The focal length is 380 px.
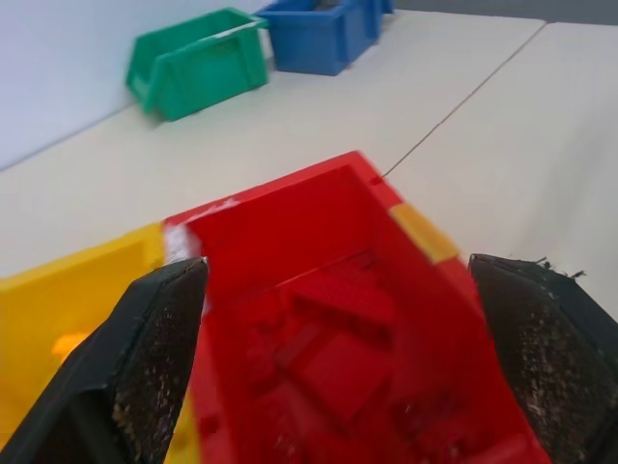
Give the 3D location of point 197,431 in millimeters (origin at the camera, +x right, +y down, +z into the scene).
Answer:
(-38, 67, 128)

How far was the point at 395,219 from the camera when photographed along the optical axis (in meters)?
0.185

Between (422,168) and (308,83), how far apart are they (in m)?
0.257

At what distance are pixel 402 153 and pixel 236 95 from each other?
0.278 m

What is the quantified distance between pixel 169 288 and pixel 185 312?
0.010 metres

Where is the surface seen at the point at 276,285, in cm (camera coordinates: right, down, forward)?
(-2.1, 3.4, 25.1)

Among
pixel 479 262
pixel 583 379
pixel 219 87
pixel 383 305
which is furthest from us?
pixel 219 87

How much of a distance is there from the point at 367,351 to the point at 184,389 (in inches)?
5.71

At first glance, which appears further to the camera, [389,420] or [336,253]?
[336,253]

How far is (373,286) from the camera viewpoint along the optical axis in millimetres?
236

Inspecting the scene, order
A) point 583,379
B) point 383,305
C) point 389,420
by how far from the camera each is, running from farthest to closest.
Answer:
point 383,305 > point 389,420 > point 583,379

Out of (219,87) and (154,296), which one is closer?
(154,296)

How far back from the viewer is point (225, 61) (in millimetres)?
488

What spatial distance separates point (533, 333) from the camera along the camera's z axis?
73 mm

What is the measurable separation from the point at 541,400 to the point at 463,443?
0.393 feet

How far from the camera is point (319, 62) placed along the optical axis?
1.687 ft

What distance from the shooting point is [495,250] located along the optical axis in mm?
249

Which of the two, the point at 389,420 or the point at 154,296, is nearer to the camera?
the point at 154,296

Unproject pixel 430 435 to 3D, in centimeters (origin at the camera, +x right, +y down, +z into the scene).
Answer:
(5.6, 9.4, 17.5)

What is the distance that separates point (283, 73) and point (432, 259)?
47.2 cm

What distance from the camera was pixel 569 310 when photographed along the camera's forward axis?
65 millimetres

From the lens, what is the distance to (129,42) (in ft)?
1.755

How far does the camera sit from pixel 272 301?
0.243 m
